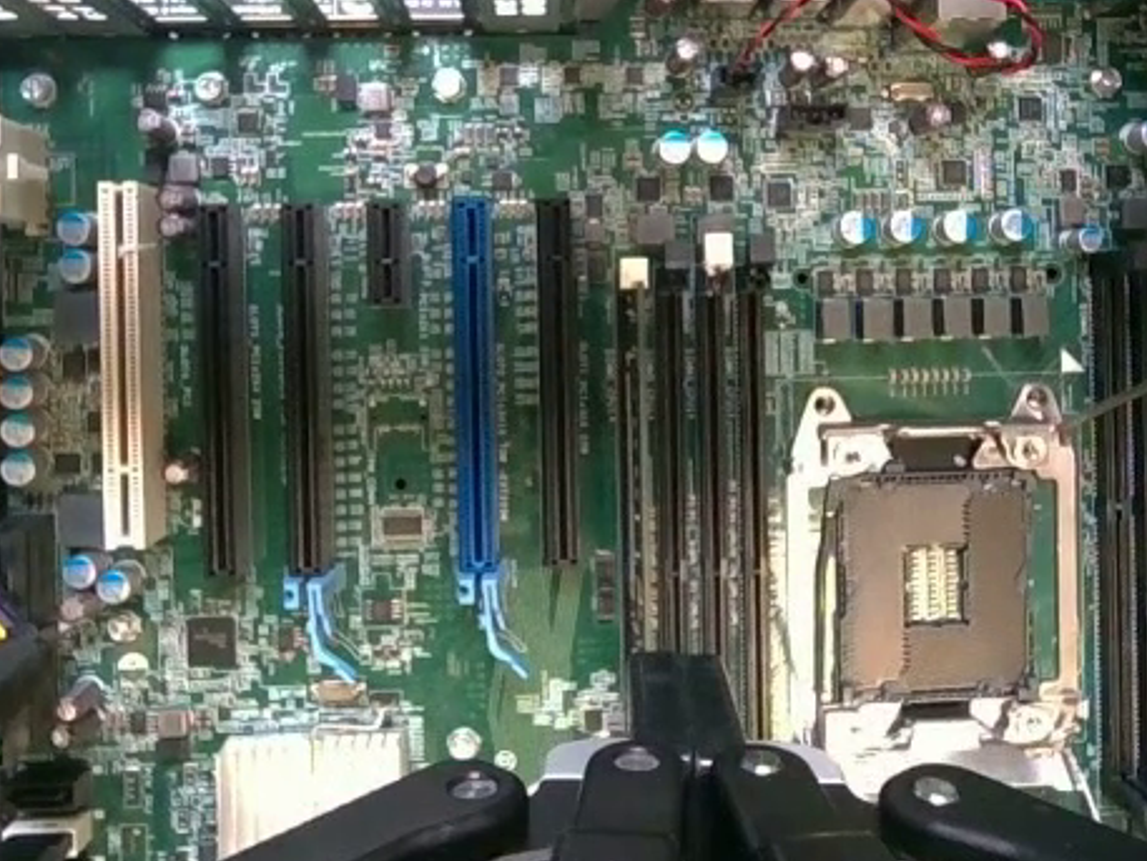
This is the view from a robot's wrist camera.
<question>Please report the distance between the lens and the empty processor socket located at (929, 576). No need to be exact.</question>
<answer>10 inches</answer>
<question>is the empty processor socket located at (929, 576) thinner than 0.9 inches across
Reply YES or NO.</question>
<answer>NO</answer>
